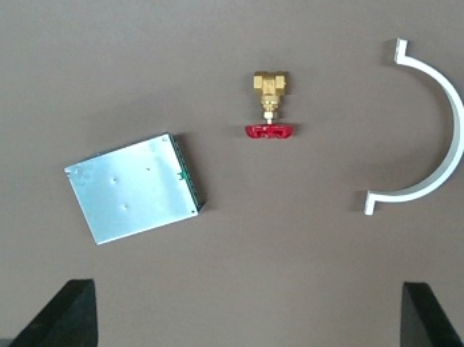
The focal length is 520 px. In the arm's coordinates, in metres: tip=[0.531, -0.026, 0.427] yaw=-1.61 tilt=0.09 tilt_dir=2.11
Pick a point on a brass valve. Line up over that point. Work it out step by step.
Brass valve: at (269, 83)
Where the gripper would land: (301, 116)
Gap right in the image ≈ -0.034 m
Gap up in the image ≈ 0.041 m
Image right, in the arm's axes = (cos(yaw), sin(yaw)) = (cos(-1.61), sin(-1.61)) = (-0.039, -0.999)
Image up, in the arm's axes = (-sin(yaw), cos(yaw)) = (0.999, -0.039)
Move = gap right * image right + gap up * image up = -0.034 * (-0.039, -0.999) + 0.041 * (0.999, -0.039) = (0.042, 0.032) m
Target = tip + move = (0.531, -0.026) + (0.042, 0.032) = (0.573, 0.006) m
Length of the move = sqrt(0.042^2 + 0.032^2) = 0.053 m
Lined up already (within 0.02 m)? 0.053 >= 0.02, so no
